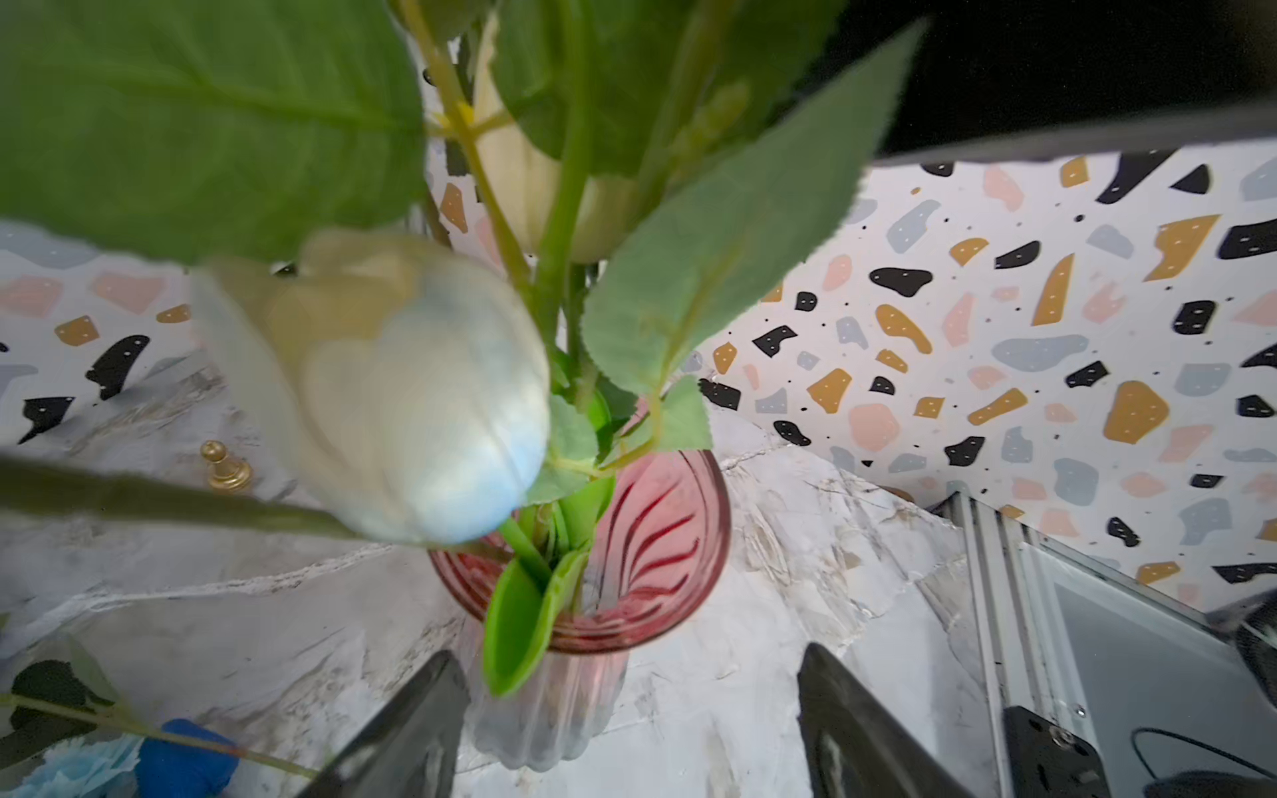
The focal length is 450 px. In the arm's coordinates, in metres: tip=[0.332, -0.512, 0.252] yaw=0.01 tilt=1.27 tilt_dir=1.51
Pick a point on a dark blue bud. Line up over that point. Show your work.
Dark blue bud: at (183, 760)
Spot straight below the gripper: below the picture
Gap right in the picture ≈ -0.176 m
Gap up in the picture ≈ 0.011 m
Picture right, in the arm's axes = (cos(yaw), sin(yaw)) = (cos(0.01), sin(0.01)) = (1.000, 0.010)
Picture up, in the arm's axes = (-sin(yaw), cos(yaw)) = (-0.010, 1.000)
Move = gap right × picture right + gap up × picture up = -0.176 × (1.000, 0.010) + 0.011 × (-0.010, 1.000) = (-0.176, 0.009) m
Goal = tip + move = (0.332, -0.512) + (-0.176, 0.009) = (0.156, -0.503) m
Length of the move = √((-0.176)² + 0.009²) = 0.176 m
Lined up to begin with (within 0.02 m)? 0.176 ≥ 0.02, so no
